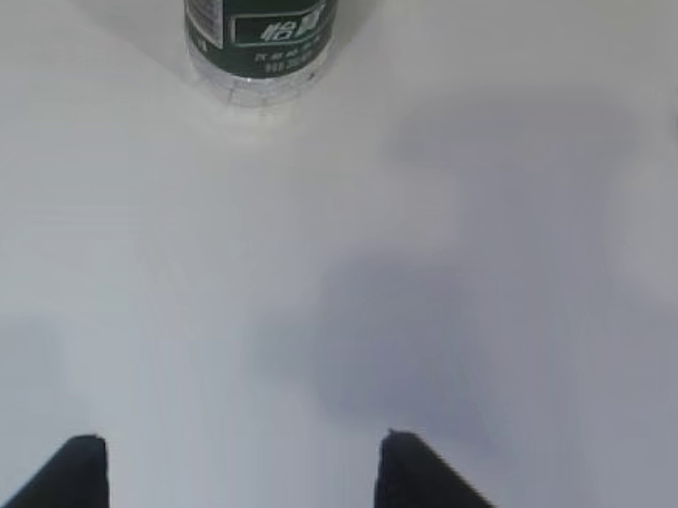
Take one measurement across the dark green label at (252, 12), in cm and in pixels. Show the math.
Actual span ≈ 5.5 cm
Opposite edges: (186, 8), (334, 19)
Apparent span = √((334 - 186)² + (19 - 8)²) = 148 px
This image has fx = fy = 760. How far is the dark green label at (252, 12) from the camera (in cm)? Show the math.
Distance from the camera = focal length × actual span / apparent span = 760 × 5.5 / 148 = 28.2 cm
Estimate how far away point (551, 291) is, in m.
0.305
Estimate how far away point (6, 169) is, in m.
0.319
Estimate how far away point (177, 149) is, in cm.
32.2
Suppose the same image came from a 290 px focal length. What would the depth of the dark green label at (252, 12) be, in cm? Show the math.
Distance from the camera = focal length × actual span / apparent span = 290 × 5.5 / 148 = 10.8 cm
